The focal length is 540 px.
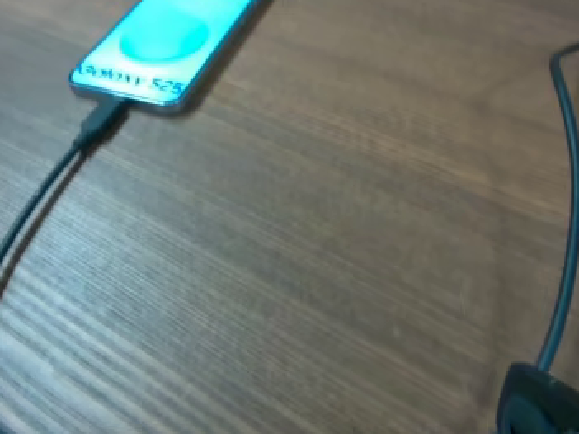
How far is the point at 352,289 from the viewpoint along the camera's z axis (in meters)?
0.20

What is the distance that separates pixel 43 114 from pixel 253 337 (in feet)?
0.53

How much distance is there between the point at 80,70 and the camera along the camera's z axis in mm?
273

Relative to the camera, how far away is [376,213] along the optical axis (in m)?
0.22

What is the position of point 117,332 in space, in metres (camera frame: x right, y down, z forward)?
(-0.062, 0.041, 0.189)

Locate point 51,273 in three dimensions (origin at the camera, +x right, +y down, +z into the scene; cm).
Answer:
(-9.3, 2.2, 20.3)

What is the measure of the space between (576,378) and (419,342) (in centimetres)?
4.9

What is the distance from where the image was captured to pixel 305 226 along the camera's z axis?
0.714 feet

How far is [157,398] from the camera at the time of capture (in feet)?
0.57

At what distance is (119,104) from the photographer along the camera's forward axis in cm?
25.7

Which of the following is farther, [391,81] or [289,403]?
[391,81]

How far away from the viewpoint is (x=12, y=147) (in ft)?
0.80

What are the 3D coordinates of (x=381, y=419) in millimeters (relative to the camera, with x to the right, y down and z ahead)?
(28, 63, 173)

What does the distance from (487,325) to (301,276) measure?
0.218 feet

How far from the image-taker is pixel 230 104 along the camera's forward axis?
263 mm

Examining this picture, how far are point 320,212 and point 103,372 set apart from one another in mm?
103

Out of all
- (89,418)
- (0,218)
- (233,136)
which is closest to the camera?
(89,418)

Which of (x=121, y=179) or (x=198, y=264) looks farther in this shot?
(x=121, y=179)

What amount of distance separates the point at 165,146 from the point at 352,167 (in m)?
0.09

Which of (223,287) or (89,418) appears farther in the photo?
(223,287)

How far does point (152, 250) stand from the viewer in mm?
210

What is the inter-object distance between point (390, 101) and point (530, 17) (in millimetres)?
114

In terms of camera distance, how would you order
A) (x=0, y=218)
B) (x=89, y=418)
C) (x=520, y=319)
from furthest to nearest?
(x=0, y=218) > (x=520, y=319) > (x=89, y=418)
